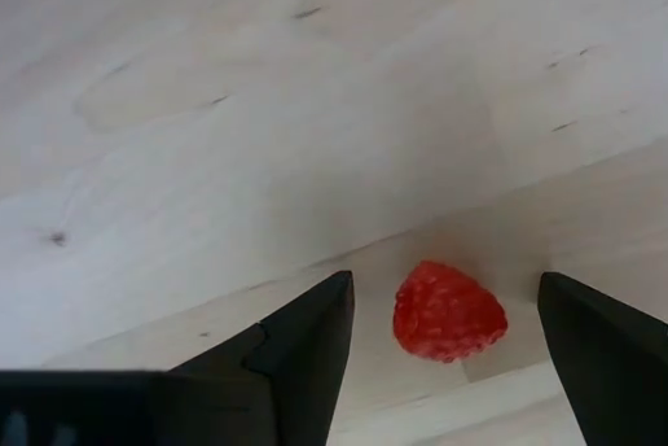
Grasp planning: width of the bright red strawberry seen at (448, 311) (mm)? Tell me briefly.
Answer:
The real-world width of the bright red strawberry seen at (448, 311) is close to 26 mm.
